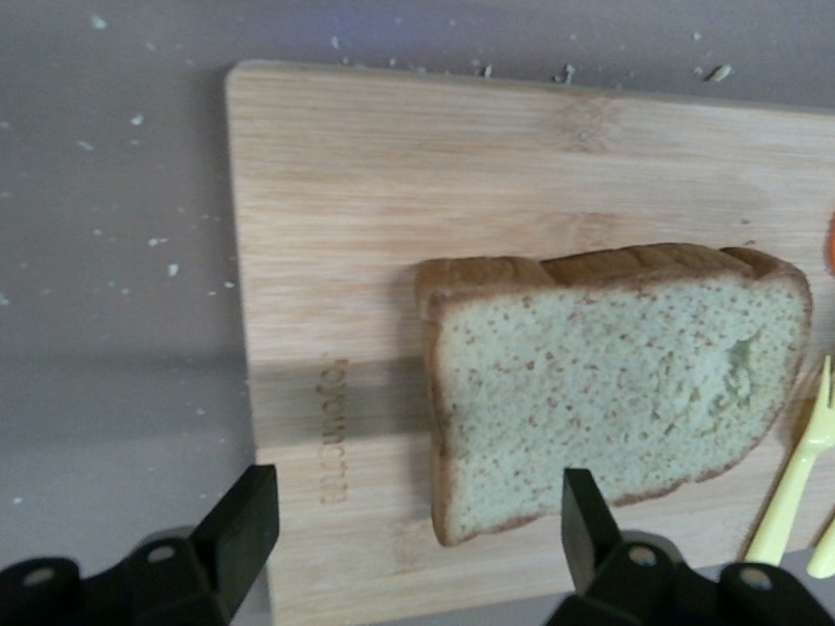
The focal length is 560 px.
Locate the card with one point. No card visible.
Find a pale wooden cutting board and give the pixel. (359, 226)
